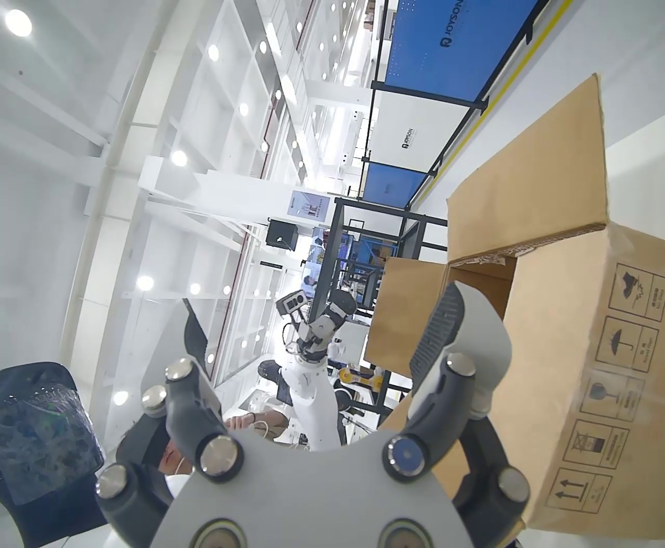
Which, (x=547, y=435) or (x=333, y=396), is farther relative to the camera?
(x=333, y=396)

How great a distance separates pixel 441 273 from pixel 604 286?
312mm

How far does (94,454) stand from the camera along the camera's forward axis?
376mm

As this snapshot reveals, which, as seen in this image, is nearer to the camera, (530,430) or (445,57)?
(530,430)

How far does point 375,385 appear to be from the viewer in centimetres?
96.4

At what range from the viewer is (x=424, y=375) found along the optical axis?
0.272 ft

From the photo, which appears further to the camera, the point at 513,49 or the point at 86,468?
the point at 513,49

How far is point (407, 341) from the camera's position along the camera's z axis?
49.3 centimetres

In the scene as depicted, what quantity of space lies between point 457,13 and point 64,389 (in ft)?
9.580

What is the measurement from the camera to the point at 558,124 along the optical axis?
0.208 meters

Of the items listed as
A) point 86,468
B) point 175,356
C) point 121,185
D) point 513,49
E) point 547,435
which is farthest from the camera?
point 121,185

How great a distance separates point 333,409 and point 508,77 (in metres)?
2.955

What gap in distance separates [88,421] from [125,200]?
148.20 inches

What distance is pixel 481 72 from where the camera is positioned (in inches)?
86.34

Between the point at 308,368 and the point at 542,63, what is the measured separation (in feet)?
8.282

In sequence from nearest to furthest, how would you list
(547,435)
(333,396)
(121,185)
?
(547,435) < (333,396) < (121,185)

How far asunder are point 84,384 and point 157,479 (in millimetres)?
4068

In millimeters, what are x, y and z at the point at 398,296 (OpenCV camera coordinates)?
(140, 55, 507)

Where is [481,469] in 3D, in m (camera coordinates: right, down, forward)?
(0.043, 0.057, 0.068)

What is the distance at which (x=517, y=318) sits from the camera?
0.257m

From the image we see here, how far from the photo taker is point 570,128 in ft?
0.637

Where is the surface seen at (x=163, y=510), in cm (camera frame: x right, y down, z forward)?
(-4.0, 5.9, 5.7)

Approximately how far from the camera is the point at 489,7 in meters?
1.639
